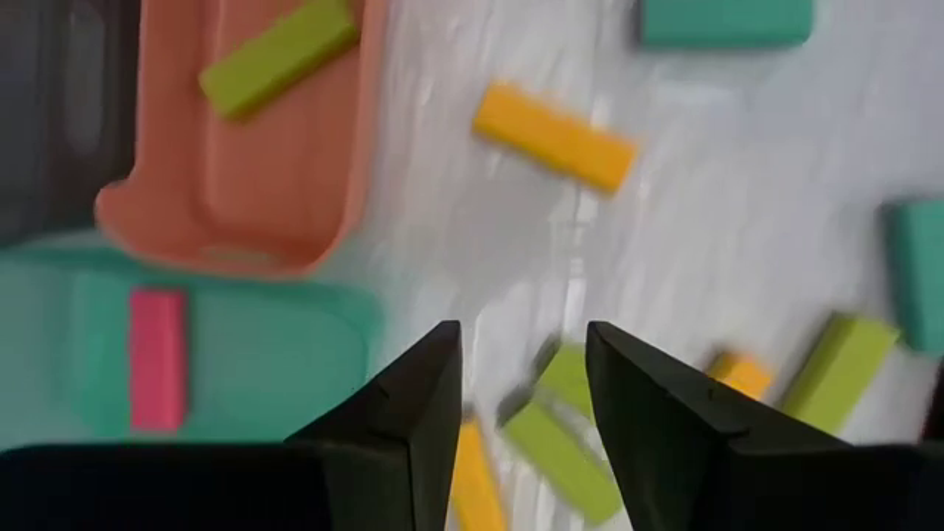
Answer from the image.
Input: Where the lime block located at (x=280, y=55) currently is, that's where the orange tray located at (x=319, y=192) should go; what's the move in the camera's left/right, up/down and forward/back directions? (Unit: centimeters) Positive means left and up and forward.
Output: +1.1, +6.1, -2.5
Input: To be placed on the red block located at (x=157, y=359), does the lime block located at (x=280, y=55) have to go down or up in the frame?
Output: down
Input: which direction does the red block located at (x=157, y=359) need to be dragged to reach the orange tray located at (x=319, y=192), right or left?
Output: right
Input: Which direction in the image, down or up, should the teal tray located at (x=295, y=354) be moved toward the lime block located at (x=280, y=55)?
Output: up
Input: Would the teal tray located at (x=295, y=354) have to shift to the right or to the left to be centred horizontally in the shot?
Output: right
